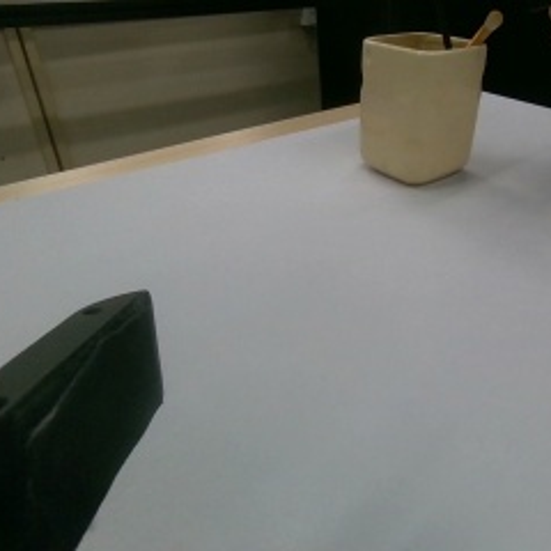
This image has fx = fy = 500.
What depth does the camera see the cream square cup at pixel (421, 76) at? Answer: 37.9 centimeters
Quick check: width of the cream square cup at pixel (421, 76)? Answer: 9.7 centimeters
